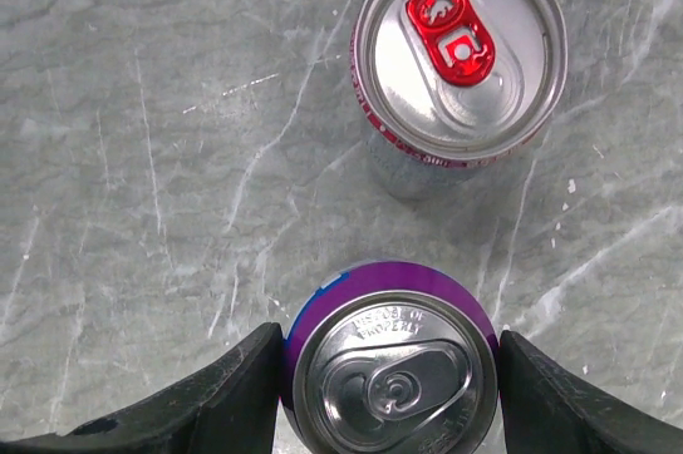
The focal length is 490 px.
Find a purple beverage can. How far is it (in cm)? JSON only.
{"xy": [389, 388], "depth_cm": 12.6}
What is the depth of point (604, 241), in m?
0.26
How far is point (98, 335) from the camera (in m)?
0.25
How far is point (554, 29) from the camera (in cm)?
11.8
